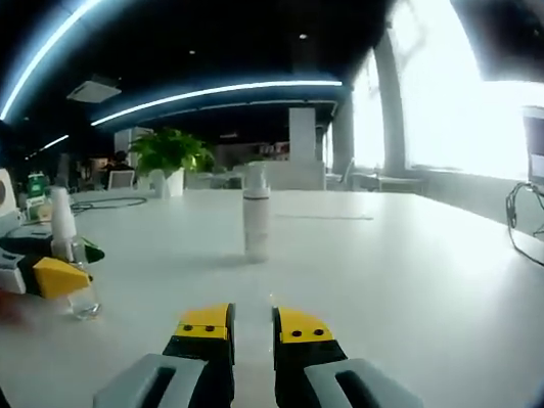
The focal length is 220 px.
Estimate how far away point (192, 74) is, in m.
3.058
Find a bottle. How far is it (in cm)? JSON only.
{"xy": [256, 190], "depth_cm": 25.7}
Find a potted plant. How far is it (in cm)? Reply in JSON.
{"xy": [169, 150], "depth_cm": 80.6}
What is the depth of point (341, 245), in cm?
32.2
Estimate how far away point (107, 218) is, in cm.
50.5
